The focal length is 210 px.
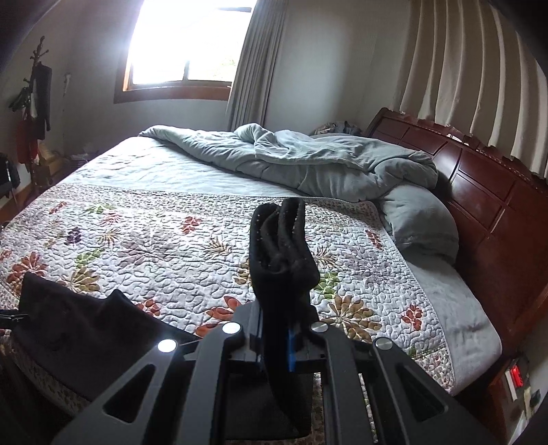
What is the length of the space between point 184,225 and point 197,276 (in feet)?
0.729

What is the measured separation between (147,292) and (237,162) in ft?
2.716

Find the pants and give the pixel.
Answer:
[279,246]

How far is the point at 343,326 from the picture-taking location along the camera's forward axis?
0.386 meters

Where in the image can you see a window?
(185, 45)

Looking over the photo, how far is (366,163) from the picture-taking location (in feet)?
2.835

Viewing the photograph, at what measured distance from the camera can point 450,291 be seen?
522 millimetres

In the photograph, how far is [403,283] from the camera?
1.713 ft

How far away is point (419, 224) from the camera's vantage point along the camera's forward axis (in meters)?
0.631

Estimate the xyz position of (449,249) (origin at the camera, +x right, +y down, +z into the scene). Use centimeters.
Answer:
(74.5, 6.6, 66.0)

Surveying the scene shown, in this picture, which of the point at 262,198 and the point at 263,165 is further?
the point at 263,165

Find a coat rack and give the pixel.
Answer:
[34,102]

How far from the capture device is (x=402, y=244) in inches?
25.14

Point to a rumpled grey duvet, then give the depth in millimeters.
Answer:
(308, 160), 869 millimeters

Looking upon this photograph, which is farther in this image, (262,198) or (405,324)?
(262,198)

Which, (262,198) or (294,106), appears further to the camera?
(294,106)

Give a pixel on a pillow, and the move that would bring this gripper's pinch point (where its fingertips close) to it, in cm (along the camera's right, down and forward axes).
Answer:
(421, 223), offset (53.6, -7.4, 50.2)

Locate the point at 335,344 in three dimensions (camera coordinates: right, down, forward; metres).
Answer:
(0.022, 0.040, 0.067)

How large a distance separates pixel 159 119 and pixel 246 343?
8.072ft

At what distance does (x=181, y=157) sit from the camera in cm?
115.1

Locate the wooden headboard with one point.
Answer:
[496, 205]

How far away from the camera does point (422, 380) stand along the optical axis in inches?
1.68

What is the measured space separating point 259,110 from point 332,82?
0.855 metres
